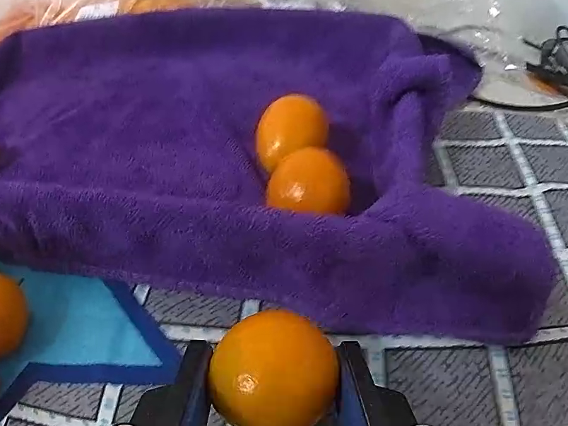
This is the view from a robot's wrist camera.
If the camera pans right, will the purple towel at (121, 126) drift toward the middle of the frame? no
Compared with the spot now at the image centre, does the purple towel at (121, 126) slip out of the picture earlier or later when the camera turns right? earlier
